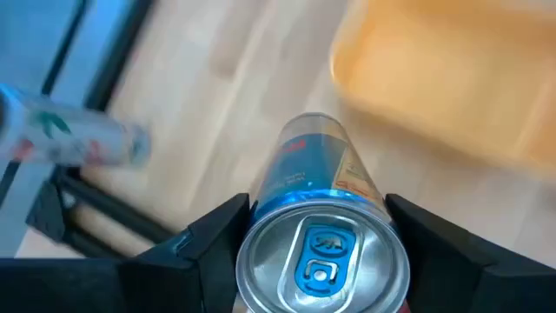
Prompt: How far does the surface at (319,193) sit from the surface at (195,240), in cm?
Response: 3.4

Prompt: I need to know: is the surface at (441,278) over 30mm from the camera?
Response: yes

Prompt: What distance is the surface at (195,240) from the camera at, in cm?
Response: 6.9

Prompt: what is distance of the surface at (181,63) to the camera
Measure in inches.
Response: 13.8

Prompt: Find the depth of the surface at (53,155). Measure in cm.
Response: 23.6

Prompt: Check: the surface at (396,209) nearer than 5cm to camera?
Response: no

